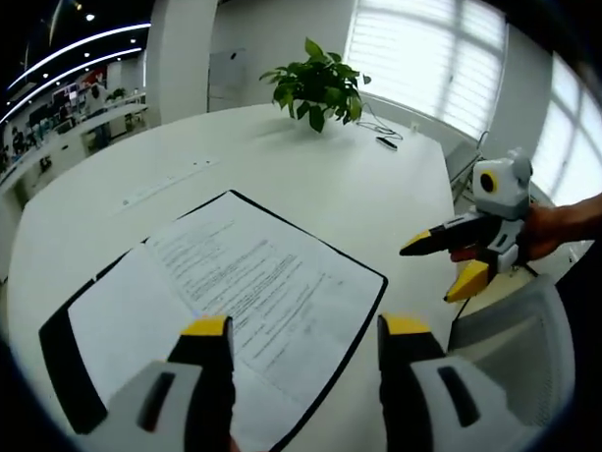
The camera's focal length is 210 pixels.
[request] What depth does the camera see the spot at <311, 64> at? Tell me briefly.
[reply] Close to 58.1 cm.
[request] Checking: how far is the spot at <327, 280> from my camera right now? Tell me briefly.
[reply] The spot at <327, 280> sits about 24.7 cm away.
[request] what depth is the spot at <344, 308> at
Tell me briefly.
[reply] 21.9 cm or so.
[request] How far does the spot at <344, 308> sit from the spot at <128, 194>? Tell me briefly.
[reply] Straight line: 47.6 cm.
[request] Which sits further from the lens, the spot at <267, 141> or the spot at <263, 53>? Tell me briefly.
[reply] I think the spot at <263, 53>.
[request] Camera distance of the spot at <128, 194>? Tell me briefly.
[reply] Its depth is about 33.5 cm.
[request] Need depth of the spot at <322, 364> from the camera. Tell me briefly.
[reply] The spot at <322, 364> sits about 16.9 cm away.
